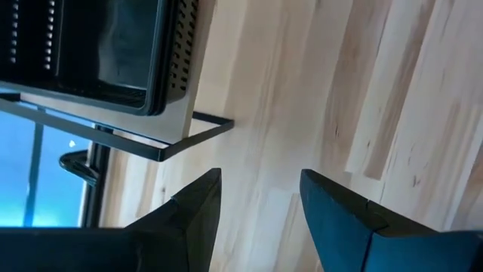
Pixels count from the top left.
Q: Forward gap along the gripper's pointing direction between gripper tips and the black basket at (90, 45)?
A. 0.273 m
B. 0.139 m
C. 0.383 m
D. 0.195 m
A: B. 0.139 m
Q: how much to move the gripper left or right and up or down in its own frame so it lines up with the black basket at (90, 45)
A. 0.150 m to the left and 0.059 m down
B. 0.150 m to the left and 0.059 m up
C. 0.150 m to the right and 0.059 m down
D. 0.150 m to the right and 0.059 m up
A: B. 0.150 m to the left and 0.059 m up
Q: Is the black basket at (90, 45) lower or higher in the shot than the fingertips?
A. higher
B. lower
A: A. higher
